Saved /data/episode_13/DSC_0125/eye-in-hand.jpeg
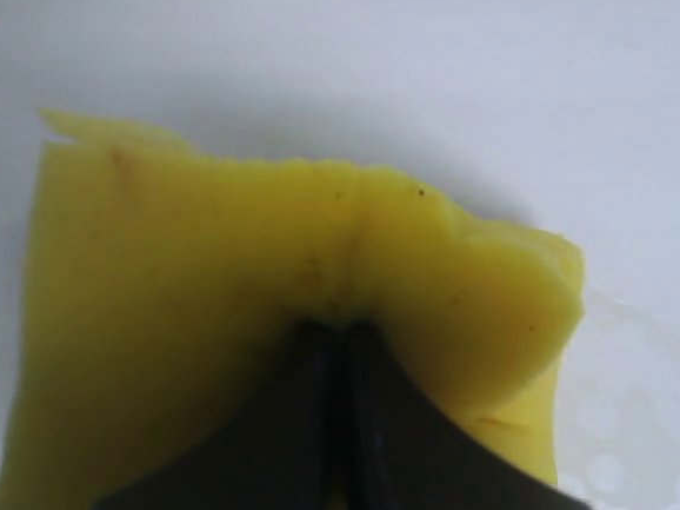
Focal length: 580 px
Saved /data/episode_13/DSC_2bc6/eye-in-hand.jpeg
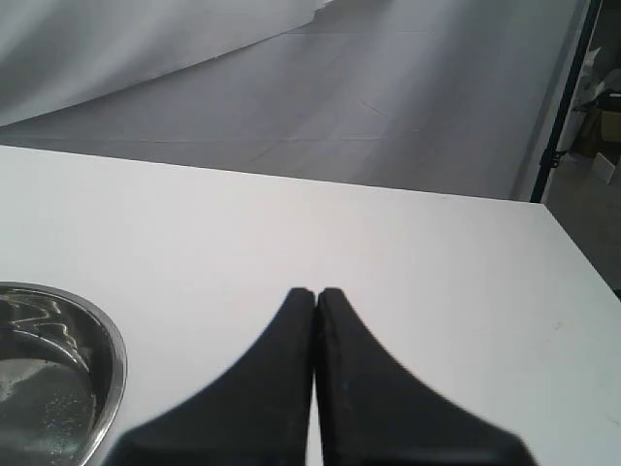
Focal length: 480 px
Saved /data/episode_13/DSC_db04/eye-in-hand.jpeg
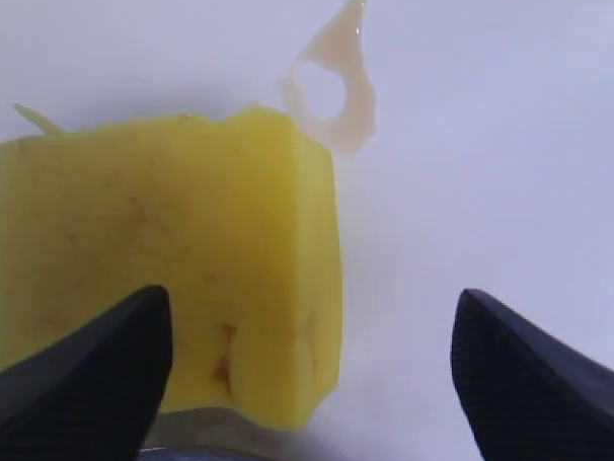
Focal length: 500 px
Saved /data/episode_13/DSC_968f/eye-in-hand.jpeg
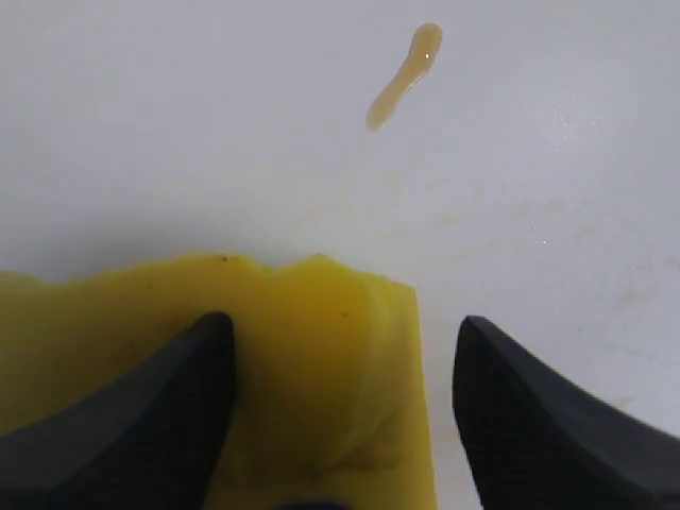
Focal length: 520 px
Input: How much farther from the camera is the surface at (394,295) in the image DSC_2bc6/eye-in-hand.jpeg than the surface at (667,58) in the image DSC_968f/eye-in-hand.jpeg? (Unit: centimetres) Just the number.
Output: 29.6
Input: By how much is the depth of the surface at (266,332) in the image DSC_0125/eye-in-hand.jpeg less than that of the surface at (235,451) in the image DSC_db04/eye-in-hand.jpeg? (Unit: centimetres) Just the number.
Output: 8.5
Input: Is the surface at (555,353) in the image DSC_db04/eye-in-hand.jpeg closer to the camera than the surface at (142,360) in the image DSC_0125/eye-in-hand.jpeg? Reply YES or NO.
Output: YES.
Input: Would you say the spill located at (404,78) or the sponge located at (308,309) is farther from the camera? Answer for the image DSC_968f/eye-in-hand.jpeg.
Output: spill
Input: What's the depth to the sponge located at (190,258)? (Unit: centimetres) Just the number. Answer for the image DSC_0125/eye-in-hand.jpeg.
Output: 12.0
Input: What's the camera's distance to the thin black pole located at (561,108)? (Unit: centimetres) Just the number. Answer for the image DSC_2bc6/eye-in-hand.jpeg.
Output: 108.9
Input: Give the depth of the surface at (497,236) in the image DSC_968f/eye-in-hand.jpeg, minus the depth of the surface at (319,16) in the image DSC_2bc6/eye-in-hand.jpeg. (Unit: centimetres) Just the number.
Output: -91.2
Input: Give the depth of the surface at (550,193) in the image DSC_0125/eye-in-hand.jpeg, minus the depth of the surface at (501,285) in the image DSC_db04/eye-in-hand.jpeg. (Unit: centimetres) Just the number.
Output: -3.7
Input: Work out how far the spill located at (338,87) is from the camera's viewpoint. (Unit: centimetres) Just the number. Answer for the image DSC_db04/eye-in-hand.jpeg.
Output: 21.4
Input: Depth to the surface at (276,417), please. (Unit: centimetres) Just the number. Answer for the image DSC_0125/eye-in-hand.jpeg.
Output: 8.0
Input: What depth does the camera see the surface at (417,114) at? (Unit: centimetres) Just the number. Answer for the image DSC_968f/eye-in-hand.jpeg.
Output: 18.6
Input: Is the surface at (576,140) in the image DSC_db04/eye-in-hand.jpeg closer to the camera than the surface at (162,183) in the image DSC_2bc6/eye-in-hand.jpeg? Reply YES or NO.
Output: YES.
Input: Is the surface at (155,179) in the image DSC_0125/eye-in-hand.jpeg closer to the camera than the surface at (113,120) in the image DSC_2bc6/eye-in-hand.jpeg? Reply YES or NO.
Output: YES.
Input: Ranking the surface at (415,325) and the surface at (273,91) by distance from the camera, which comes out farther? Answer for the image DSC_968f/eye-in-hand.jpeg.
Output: surface at (273,91)
